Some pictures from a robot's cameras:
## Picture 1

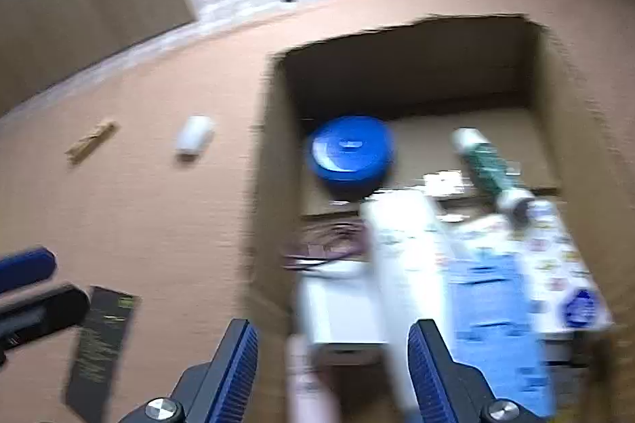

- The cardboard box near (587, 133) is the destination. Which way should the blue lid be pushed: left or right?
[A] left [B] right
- B
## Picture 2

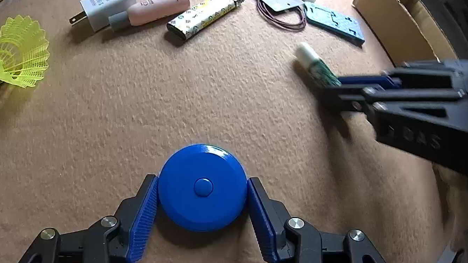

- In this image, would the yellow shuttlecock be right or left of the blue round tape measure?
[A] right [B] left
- B
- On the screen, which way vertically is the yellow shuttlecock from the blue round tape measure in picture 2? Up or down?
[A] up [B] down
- A
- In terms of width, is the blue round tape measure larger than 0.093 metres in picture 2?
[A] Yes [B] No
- B
